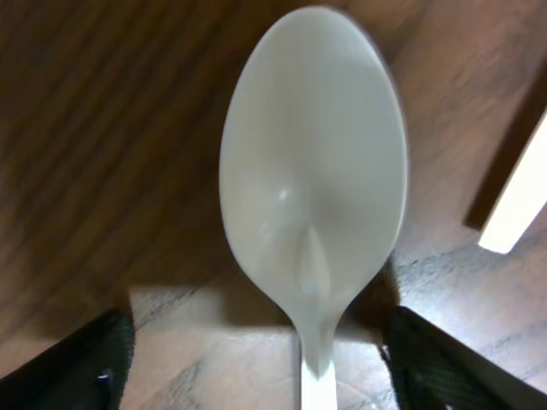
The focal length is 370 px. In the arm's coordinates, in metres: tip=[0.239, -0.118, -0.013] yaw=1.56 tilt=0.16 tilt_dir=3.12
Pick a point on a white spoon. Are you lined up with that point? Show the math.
White spoon: pixel (315, 149)
Spot straight below the gripper: (251, 333)
Error right in the image ≈ 0.013 m
Error up in the image ≈ 0.048 m
Image right, in the arm's axes = (cos(yaw), sin(yaw)) = (cos(1.56), sin(1.56)) = (0.011, 1.000)
Image up, in the arm's axes = (-sin(yaw), cos(yaw)) = (-1.000, 0.011)
Move = error right × image right + error up × image up = 0.013 × (0.011, 1.000) + 0.048 × (-1.000, 0.011) = (-0.048, 0.014) m
New position = tip + move = (0.239, -0.118) + (-0.048, 0.014) = (0.191, -0.104) m
Distance to move = √((-0.048)² + 0.014²) = 0.050 m
Lined up (within 0.02 m)? 0.050 ≥ 0.02, so no
